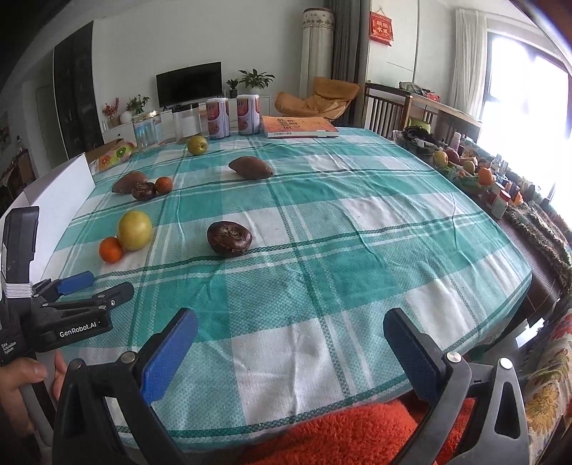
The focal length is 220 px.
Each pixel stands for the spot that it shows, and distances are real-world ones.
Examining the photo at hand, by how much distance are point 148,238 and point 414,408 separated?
0.33 m

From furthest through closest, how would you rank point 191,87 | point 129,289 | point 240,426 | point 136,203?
point 191,87 > point 136,203 > point 129,289 > point 240,426

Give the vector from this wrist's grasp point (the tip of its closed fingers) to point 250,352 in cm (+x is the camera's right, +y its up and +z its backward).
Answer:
(-3.2, -4.8, -2.9)

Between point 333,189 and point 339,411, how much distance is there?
0.31 m

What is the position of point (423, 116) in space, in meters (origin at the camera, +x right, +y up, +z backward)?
(1.682, 1.625, -2.021)

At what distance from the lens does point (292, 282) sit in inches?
8.24

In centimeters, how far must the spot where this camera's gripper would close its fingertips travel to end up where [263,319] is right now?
6.1

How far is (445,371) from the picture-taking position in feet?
0.18

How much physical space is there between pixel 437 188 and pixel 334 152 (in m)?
0.25

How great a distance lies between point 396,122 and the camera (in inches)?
66.76

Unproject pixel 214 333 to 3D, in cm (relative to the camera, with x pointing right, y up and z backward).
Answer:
(-6.3, -7.4, -16.9)

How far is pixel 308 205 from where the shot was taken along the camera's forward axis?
309mm

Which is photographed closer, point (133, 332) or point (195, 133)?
point (133, 332)

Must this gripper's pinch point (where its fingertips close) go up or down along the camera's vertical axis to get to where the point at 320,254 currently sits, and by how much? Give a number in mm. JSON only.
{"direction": "up", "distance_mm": 27}

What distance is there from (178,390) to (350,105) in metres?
2.71

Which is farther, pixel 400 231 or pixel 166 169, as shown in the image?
pixel 166 169

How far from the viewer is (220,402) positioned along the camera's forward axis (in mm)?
126

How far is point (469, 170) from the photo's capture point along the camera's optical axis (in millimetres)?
543

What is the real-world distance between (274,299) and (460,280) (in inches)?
8.88

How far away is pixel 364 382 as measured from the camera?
14.1cm

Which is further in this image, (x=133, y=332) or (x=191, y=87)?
(x=191, y=87)

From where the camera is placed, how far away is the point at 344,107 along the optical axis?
159.8 centimetres

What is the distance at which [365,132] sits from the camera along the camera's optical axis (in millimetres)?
656

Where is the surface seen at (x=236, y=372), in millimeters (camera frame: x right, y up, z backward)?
(-40, -97, -145)

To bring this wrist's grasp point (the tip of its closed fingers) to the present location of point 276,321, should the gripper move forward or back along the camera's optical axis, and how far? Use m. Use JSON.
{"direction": "forward", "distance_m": 0.050}

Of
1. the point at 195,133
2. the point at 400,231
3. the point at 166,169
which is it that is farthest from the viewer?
the point at 195,133

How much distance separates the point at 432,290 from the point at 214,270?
23.6cm
